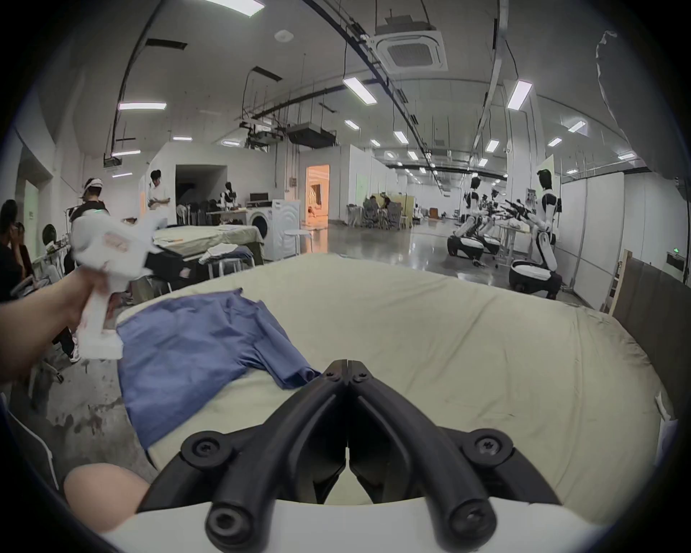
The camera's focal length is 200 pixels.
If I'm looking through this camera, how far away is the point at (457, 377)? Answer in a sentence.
It's about 33.4 cm away.
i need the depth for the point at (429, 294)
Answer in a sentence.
The camera is 73.3 cm from the point at (429, 294).
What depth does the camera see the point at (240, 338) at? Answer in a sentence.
It's about 40.8 cm away.
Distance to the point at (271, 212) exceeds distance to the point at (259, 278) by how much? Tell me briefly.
Looks like 166.2 cm.
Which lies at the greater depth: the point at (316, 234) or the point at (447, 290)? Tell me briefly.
The point at (316, 234), by depth.
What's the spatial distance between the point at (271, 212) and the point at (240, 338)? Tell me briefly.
Just about 241.9 cm.
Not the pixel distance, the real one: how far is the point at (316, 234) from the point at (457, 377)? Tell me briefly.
Just about 554.8 cm.
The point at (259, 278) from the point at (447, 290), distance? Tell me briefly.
approx 79.2 cm
